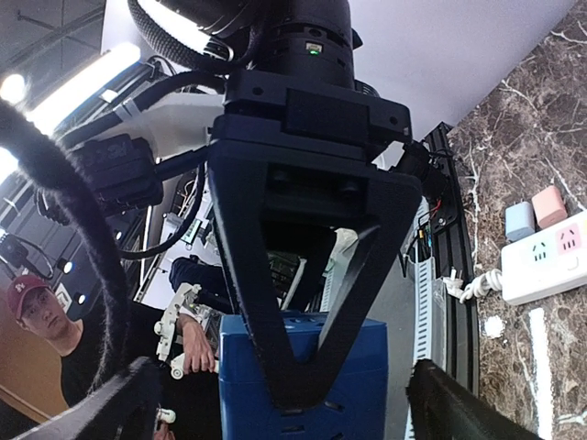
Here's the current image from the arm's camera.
distance camera to the spot at pixel x=399, y=27: 55.7 cm
distance camera to the spot at pixel x=416, y=92: 66.5 cm
distance camera to the spot at pixel x=302, y=127: 9.0 cm
distance camera to the spot at pixel x=439, y=125: 69.9 cm
